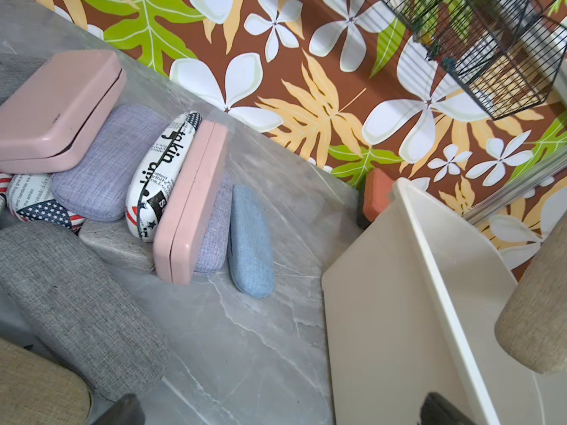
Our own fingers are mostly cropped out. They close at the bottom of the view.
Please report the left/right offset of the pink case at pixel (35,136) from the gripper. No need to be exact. For the pink case at pixel (35,136): 183 mm left.
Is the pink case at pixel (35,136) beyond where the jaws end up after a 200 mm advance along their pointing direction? Nope
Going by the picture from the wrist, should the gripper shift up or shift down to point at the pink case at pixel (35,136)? Head up to aim at the pink case at pixel (35,136).
